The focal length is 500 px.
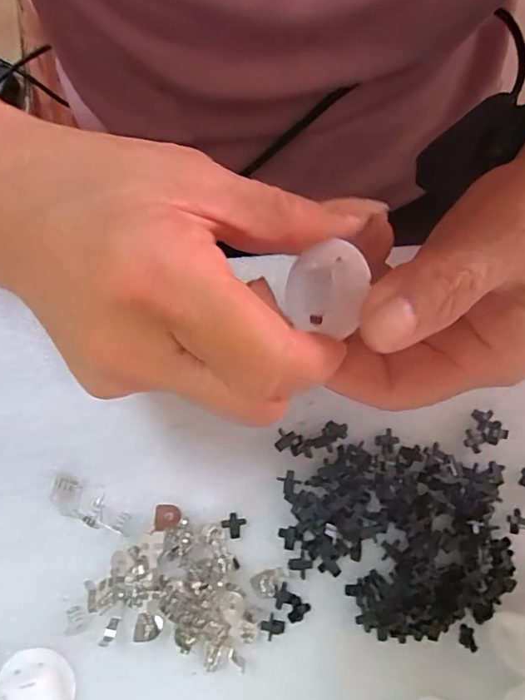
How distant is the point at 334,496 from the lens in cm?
22.3

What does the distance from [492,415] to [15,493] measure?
0.716ft

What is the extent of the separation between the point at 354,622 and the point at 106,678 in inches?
4.33

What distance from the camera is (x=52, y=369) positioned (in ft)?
0.755

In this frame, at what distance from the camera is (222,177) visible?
0.153 metres

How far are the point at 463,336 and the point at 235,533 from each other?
129 millimetres

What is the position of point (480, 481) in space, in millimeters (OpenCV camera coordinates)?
(98, 59, 226)

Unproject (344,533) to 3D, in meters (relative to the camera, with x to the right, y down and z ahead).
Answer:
(0.036, 0.081, 0.220)

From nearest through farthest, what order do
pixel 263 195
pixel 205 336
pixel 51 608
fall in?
1. pixel 205 336
2. pixel 263 195
3. pixel 51 608

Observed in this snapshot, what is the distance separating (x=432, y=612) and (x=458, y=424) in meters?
0.081

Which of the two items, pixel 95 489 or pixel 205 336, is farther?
pixel 95 489

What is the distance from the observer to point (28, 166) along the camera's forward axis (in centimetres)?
14.4

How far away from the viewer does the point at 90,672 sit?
216 mm

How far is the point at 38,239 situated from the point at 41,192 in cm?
1.3

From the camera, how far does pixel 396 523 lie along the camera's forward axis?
22.4 centimetres

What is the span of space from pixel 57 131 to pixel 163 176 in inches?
1.41

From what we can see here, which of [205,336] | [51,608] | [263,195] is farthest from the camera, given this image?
[51,608]

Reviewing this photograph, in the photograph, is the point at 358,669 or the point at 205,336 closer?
the point at 205,336

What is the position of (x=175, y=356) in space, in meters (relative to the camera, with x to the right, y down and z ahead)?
(-0.023, 0.002, 0.133)

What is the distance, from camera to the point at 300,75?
0.273 metres

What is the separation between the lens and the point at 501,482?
22.7 cm

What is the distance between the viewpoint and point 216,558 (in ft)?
0.720
